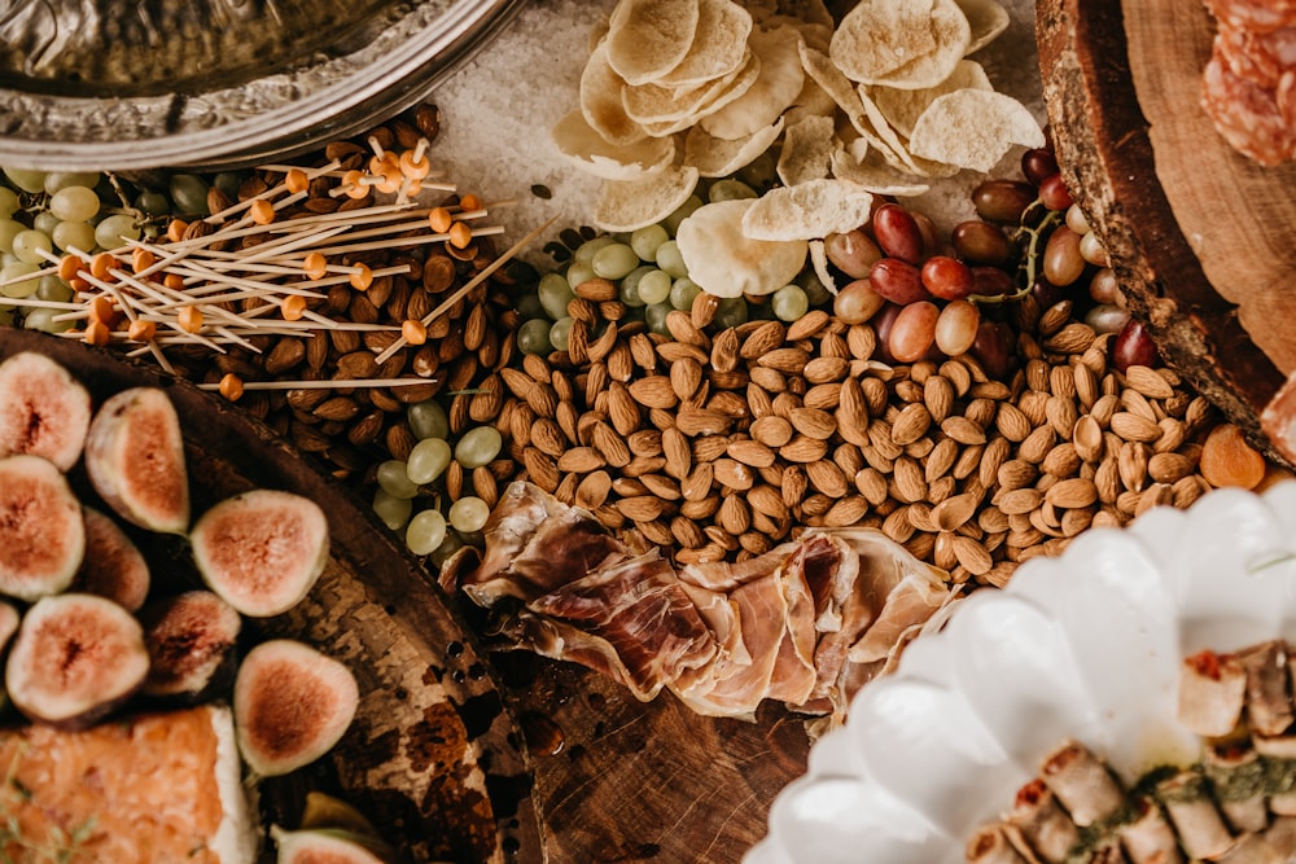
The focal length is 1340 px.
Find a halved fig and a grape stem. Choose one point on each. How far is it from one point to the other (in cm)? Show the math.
Halved fig: pixel (140, 460), depth: about 50.0 cm
Grape stem: pixel (1029, 251), depth: about 60.5 cm
Difference in the image plane: about 37.3 cm
Depth difference = 60.5 - 50.0 = 10.5 cm
Distance = sqrt(difference in the image plane^2 + depth difference^2) = sqrt(37.3^2 + 10.5^2) = 38.7 cm
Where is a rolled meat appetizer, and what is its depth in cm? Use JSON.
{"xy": [1081, 784], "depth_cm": 45.1}
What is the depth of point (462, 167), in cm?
64.0
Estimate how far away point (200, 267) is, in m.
0.579
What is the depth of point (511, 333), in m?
0.643
